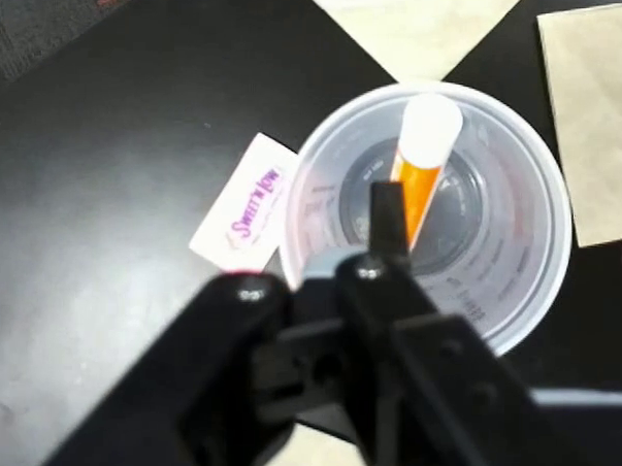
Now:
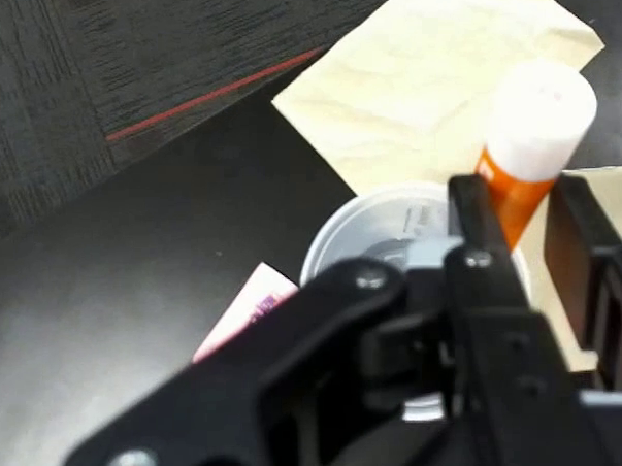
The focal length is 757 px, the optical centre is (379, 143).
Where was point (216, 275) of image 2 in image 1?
[208, 150]
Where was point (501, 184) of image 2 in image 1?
moved
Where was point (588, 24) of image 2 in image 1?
out of view
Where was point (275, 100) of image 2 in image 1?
out of view
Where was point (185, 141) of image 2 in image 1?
out of view
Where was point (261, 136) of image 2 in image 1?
out of view
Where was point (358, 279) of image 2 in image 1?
on the gripper
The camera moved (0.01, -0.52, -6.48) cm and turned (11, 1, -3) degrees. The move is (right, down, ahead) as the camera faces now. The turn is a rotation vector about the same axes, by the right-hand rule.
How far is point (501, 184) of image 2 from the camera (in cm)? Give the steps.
Same point in image 1: it moved, so can't triangulate
Estimated depth ~ 16.1 cm
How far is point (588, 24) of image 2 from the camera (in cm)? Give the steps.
Same point in image 1: out of view, so can't triangulate
Estimated depth ~ 44.2 cm
